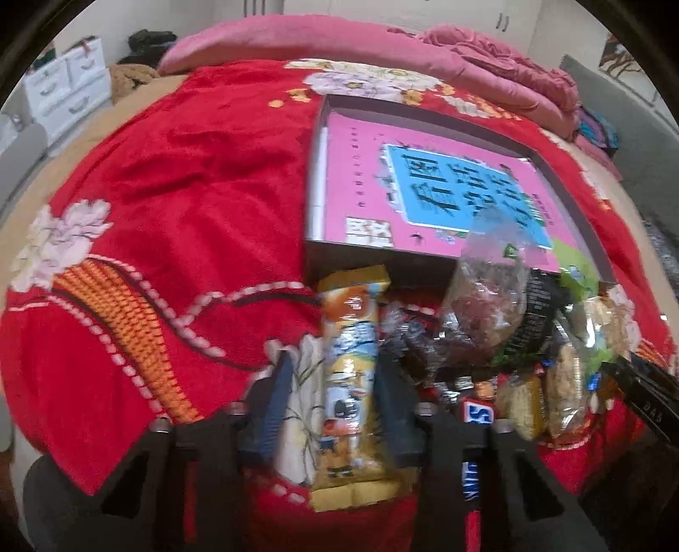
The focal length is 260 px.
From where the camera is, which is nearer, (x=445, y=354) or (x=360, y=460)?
(x=360, y=460)

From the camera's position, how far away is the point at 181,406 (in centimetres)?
10.0

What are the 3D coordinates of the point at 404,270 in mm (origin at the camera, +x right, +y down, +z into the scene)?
(37, -11, 134)

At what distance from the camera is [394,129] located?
0.822ft

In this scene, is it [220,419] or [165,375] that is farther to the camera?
[165,375]

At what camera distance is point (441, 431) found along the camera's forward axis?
0.067 metres

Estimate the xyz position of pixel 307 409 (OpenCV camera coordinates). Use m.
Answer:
(-0.012, 0.053, 0.108)

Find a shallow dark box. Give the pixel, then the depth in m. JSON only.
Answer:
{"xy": [384, 259], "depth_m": 0.127}

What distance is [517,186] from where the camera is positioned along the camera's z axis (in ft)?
0.765

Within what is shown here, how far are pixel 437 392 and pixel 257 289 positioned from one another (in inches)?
4.05

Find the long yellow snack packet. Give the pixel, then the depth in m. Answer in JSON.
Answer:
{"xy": [350, 340], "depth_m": 0.107}

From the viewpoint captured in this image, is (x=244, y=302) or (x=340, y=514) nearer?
(x=340, y=514)

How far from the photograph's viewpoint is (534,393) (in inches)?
4.08

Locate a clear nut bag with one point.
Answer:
(484,306)

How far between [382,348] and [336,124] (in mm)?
232

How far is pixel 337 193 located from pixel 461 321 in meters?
0.126

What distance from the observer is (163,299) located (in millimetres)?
123

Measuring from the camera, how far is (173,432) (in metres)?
0.064

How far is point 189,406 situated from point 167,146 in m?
0.249

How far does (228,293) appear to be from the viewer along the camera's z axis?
0.412 ft
